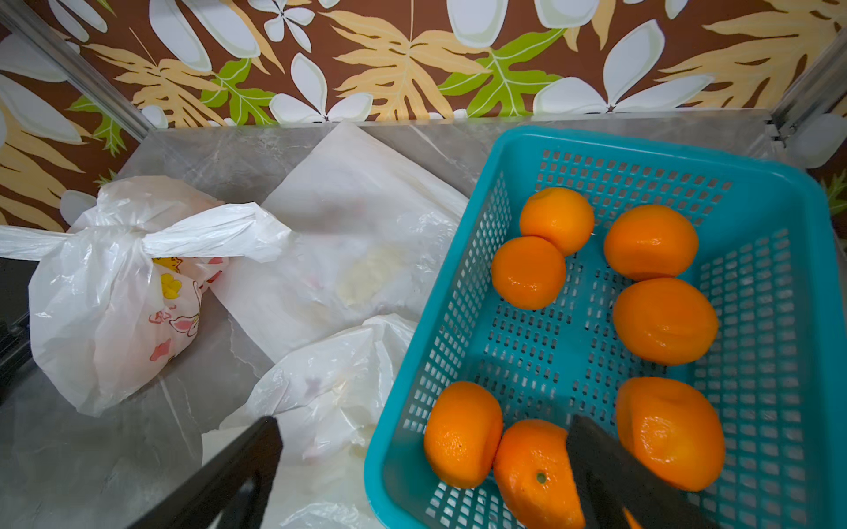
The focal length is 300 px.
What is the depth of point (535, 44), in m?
0.41
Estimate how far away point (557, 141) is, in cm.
30.5
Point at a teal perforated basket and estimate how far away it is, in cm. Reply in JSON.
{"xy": [642, 147], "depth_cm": 28.0}
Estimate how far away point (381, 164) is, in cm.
43.6
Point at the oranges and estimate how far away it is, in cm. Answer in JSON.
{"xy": [665, 320], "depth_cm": 25.8}
